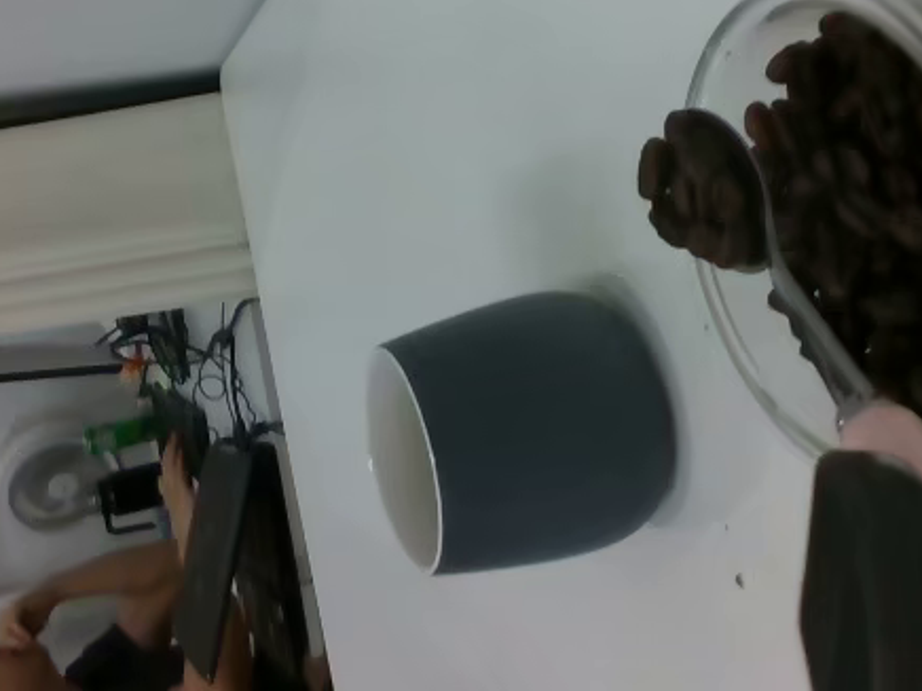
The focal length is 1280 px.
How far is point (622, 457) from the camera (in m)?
0.429
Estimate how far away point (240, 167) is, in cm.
104.6
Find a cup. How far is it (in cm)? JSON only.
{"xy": [523, 425], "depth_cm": 41.5}
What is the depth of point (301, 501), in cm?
104.2
